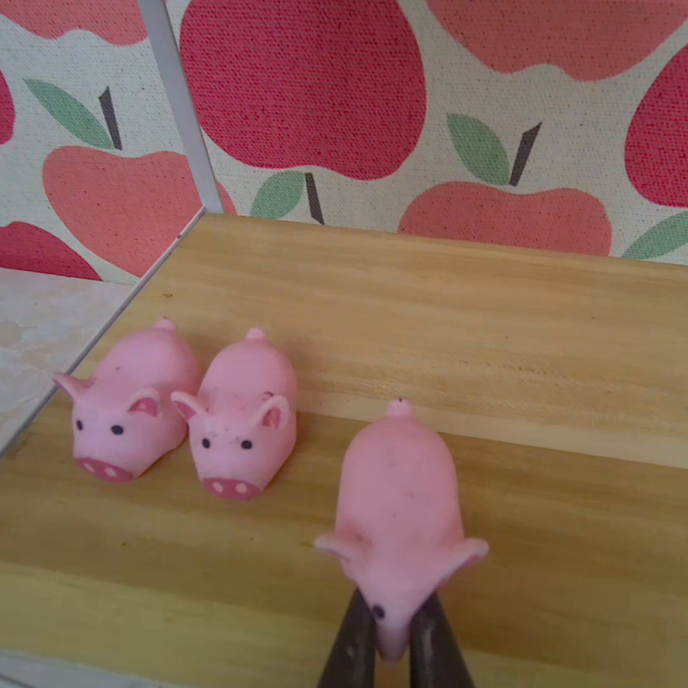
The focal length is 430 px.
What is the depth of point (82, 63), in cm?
33.0
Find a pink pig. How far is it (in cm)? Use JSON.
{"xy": [129, 426], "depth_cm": 12.3}
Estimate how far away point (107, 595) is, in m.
0.114
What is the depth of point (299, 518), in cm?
12.9
